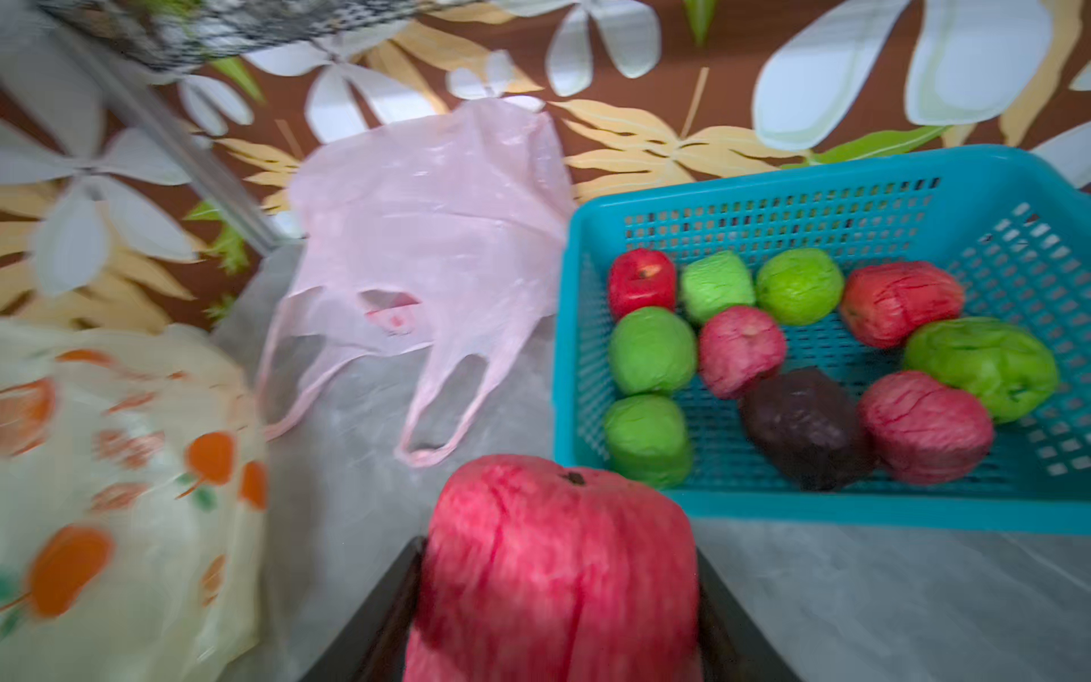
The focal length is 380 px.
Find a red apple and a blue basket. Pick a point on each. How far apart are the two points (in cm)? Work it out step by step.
Red apple: pixel (560, 568), depth: about 6.3 cm
Blue basket: pixel (768, 177), depth: about 32.8 cm
Gap in the image plane: about 25.2 cm
Depth gap = 32.8 - 6.3 = 26.5 cm
Straight-line distance = sqrt(gap in the image plane^2 + depth gap^2) = sqrt(25.2^2 + 26.5^2) = 36.6 cm
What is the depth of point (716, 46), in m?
0.32
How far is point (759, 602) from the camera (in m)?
0.27
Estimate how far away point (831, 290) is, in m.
0.32
